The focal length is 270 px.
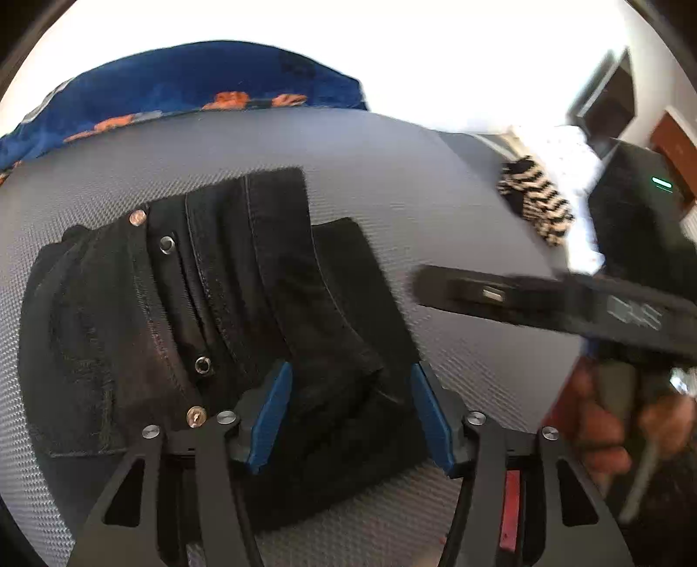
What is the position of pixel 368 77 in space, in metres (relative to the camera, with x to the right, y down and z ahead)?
(0.042, -0.447, 0.416)

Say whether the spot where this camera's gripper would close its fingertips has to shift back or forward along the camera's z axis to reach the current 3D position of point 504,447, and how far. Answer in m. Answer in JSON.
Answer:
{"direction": "back", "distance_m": 0.071}

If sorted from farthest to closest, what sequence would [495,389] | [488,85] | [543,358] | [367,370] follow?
[488,85] > [543,358] > [495,389] > [367,370]

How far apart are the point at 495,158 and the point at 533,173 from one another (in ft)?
0.449

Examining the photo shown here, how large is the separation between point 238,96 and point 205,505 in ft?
1.475

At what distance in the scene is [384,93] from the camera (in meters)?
0.464

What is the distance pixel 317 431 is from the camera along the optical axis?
15.3 centimetres

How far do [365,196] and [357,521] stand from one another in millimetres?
318

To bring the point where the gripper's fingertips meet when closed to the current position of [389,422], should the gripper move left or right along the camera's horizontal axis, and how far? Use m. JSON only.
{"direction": "right", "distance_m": 0.029}

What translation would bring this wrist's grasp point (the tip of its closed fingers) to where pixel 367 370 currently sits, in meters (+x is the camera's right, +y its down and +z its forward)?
(0.013, 0.018, 0.053)

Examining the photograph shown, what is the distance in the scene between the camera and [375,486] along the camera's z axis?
14.8 cm

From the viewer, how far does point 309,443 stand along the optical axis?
0.486ft

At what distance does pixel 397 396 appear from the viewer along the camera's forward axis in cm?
18.5

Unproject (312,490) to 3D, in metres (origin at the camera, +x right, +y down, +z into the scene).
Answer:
(-0.022, 0.121, 0.134)

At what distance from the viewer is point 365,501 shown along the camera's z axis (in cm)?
14.1

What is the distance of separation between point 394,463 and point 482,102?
874mm

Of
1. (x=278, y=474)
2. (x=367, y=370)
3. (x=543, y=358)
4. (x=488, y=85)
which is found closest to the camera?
(x=278, y=474)

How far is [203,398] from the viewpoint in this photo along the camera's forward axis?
0.134 m

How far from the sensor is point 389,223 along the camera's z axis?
0.294 meters

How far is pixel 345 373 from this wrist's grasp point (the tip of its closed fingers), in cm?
5.0

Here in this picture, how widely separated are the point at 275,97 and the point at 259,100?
0.027 metres

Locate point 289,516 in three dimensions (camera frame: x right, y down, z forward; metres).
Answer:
(-0.036, 0.135, 0.121)

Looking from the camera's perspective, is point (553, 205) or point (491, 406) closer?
point (491, 406)

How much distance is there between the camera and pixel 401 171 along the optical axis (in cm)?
37.3

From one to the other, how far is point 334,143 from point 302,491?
0.407 m

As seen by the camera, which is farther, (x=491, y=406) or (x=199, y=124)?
(x=199, y=124)

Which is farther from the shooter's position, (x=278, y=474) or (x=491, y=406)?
(x=491, y=406)
